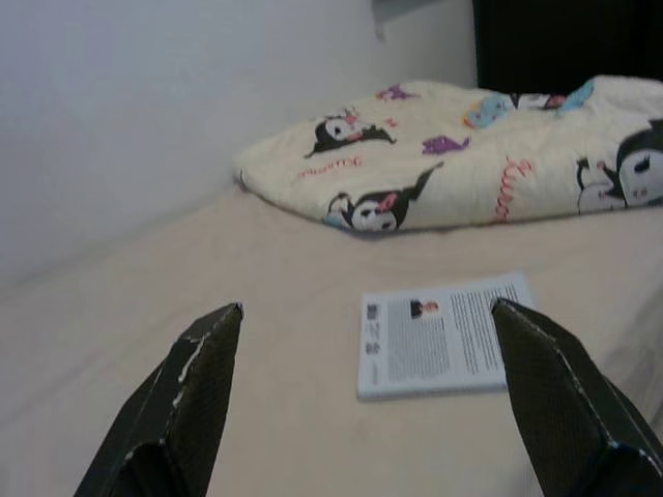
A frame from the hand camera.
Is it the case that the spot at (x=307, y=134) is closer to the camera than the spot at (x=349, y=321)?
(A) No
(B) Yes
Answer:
(A) No
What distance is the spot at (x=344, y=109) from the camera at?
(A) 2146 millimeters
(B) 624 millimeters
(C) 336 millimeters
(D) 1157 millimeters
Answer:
(D) 1157 millimeters
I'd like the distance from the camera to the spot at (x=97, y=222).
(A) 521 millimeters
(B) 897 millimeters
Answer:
(B) 897 millimeters
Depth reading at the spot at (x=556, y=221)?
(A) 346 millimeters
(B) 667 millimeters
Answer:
(B) 667 millimeters
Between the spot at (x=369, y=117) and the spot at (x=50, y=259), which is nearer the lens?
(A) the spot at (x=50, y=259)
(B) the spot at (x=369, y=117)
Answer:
(A) the spot at (x=50, y=259)
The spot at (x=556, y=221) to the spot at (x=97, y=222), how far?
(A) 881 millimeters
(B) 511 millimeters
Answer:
(A) 881 millimeters
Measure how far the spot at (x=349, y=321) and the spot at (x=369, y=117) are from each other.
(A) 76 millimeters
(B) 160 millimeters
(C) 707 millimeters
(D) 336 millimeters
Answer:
(C) 707 millimeters
